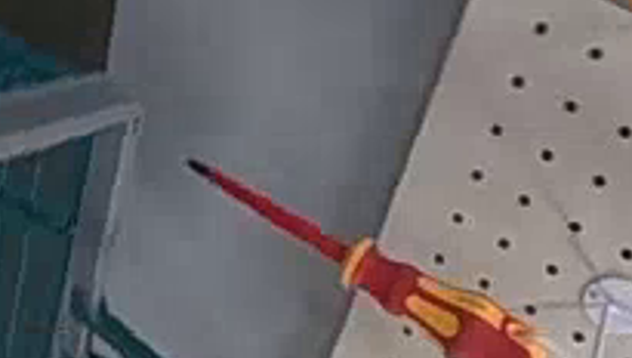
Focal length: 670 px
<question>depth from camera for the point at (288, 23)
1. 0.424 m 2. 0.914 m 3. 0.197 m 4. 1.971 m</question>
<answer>1. 0.424 m</answer>
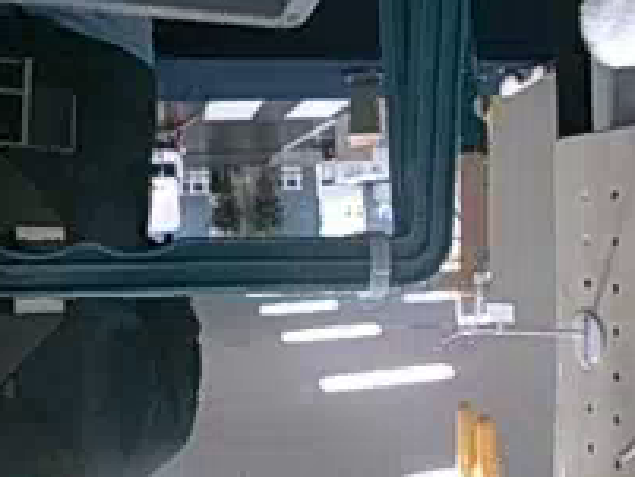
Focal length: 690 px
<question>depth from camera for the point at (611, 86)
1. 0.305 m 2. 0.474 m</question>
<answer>2. 0.474 m</answer>
